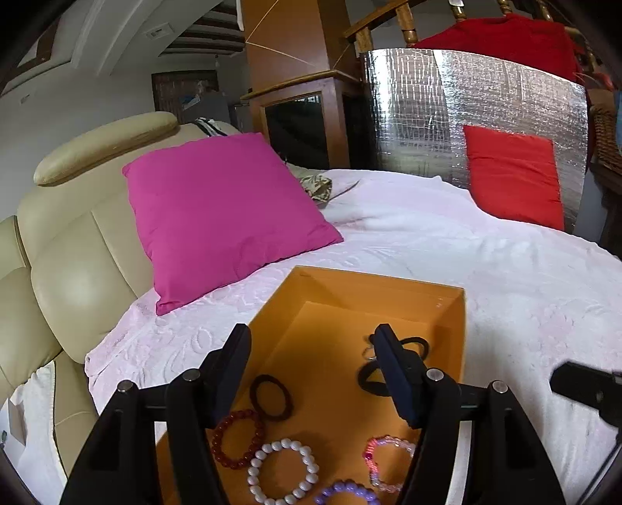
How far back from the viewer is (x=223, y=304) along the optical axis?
0.37 meters

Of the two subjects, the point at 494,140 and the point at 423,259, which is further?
the point at 494,140

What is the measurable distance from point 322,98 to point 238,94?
4.57 m

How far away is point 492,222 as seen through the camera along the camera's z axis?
471 millimetres

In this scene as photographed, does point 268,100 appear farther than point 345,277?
Yes

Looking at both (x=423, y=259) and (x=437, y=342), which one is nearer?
(x=437, y=342)

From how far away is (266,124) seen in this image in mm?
884

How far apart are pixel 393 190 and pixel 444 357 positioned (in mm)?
474

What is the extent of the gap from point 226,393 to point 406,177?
66.9 centimetres

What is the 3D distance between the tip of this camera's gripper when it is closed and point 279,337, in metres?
0.16

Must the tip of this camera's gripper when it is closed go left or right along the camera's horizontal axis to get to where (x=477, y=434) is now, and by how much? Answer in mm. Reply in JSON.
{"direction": "right", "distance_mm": 57}

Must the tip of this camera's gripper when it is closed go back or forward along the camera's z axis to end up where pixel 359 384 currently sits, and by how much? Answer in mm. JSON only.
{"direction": "forward", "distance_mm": 84}

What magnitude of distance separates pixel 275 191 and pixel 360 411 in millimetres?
416

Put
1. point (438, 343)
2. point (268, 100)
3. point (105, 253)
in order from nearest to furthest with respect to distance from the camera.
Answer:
point (438, 343)
point (105, 253)
point (268, 100)

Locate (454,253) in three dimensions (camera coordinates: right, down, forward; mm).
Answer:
(272, -26, 394)

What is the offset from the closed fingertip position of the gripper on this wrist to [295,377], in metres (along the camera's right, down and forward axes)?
(-0.016, 0.082, 0.106)

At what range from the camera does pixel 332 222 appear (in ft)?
1.94

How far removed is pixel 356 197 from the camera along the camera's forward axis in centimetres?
57.8

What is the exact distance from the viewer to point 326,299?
0.31 metres

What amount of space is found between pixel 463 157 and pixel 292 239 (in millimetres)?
820

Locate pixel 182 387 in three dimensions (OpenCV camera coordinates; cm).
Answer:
(-4.3, 4.0, 6.4)

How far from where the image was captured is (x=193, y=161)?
0.41 metres

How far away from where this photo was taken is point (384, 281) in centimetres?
25.2

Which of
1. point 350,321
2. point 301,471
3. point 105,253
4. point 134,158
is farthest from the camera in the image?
point 134,158

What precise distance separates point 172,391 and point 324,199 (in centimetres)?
56.4

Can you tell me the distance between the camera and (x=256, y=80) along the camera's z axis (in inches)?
30.28

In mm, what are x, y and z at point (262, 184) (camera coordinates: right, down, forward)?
(-96, -168, 459)
